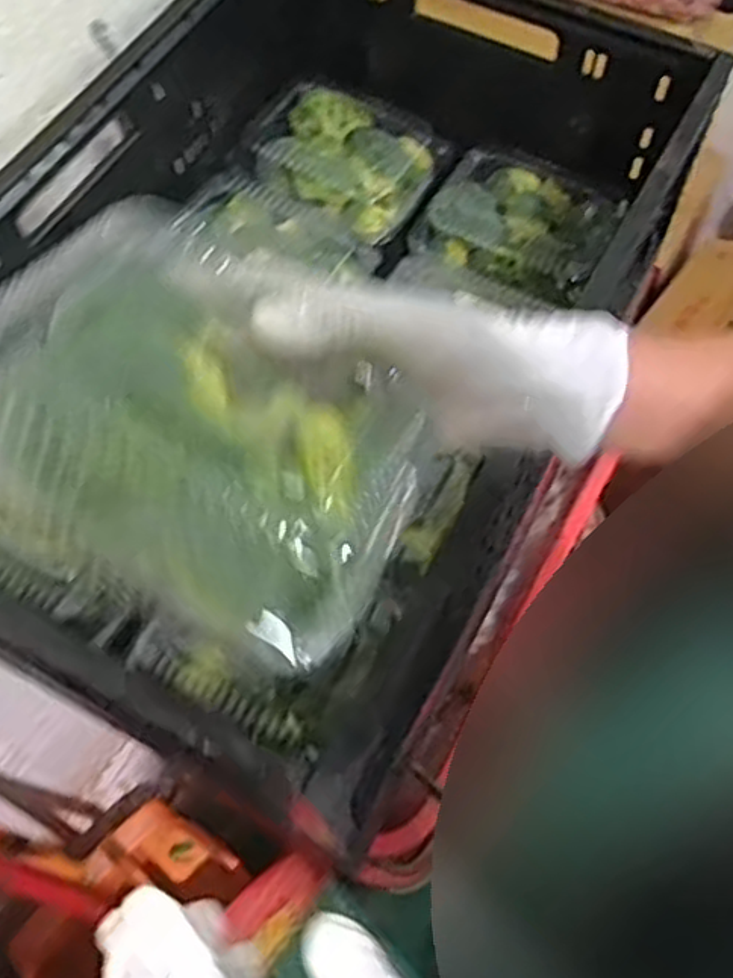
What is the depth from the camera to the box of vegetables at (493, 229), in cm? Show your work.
Edge pixels: (427, 203), (587, 282)
Actual size across the view ≈ 15.5 cm
Size in the image = sqrt((587 - 427)^2 + (282 - 203)^2) = 178 px
Focal length ≈ 910 px
Depth = focal length * actual size / size in the image = 910 * 15.5 / 178 = 79.2 cm
